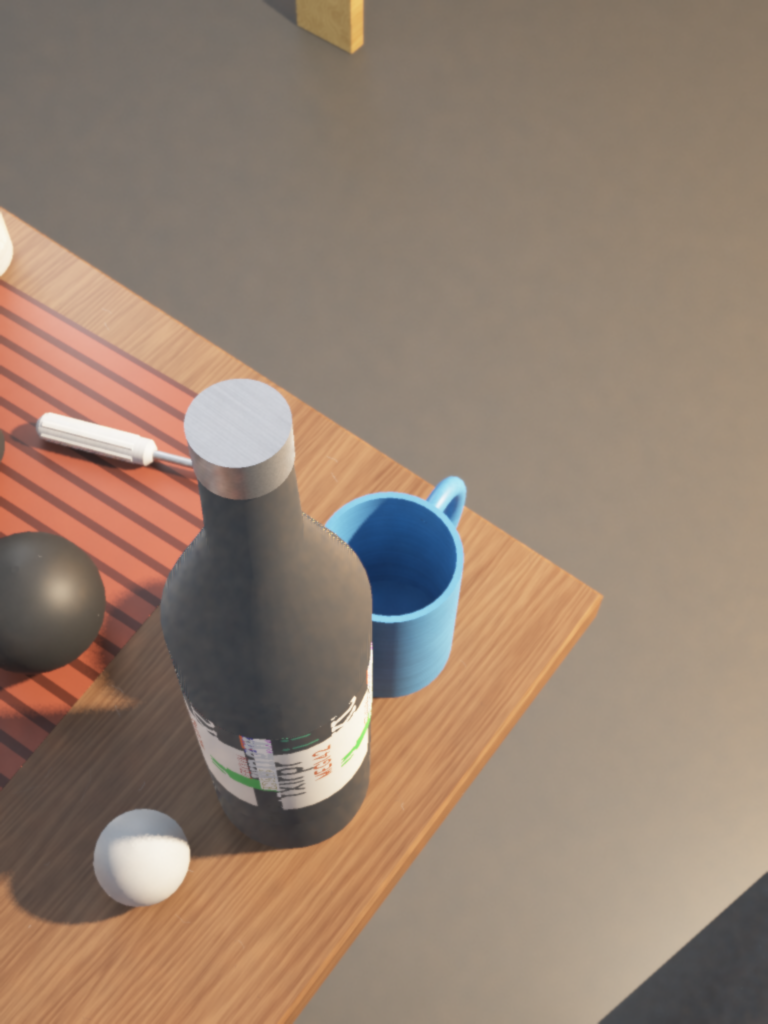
- spatial distance the screwdriver at <103, 441> to the ball at <46, 602> (inches): 5.2
- the bottle at <269, 629> camera depth (inches): 15.9
- real distance the spot at pixel <177, 439> to the bottle at <269, 629> (inches): 12.5
- the spot at pixel <750, 565> range from camera (inches): 68.1
- larger camera distance the screwdriver at <103, 441> or the ball at <46, 602>: screwdriver
- additional distance the spot at pixel <483, 454> beyond the spot at pixel <177, 439> (inches): 44.0
